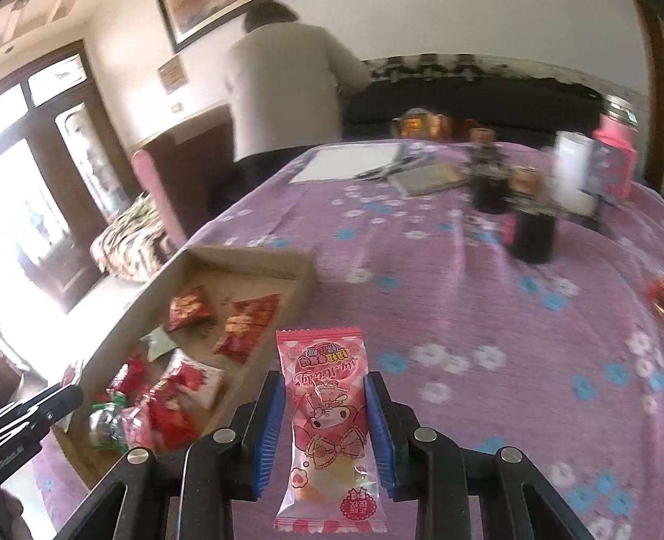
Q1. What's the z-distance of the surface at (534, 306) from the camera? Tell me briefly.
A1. The camera is 22.3 cm from the surface at (534, 306).

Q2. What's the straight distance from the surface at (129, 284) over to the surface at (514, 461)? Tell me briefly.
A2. Around 250.5 cm, point to point.

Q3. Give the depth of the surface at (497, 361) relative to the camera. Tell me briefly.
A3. That's 19.7 cm.

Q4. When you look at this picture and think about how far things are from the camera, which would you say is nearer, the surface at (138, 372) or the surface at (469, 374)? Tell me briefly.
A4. The surface at (469, 374) sits closer.

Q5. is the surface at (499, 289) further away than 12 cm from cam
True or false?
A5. True.

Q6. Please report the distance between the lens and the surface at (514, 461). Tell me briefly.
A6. Maybe 5.7 cm.

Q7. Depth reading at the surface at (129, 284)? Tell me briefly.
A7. Roughly 194.5 cm from the viewpoint.

